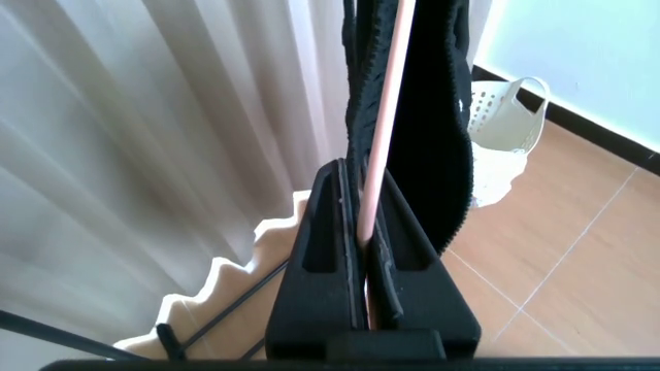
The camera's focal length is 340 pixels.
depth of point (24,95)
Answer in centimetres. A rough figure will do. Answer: It's roughly 56 cm from the lens.
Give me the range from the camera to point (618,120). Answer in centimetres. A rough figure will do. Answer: Approximately 132 cm.
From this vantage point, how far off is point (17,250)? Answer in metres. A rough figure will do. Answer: The depth is 0.71 m.
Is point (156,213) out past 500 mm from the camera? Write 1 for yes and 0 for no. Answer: 1
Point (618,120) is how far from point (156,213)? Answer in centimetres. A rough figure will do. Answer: ~171 cm
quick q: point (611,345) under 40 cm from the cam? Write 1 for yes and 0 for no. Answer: 0
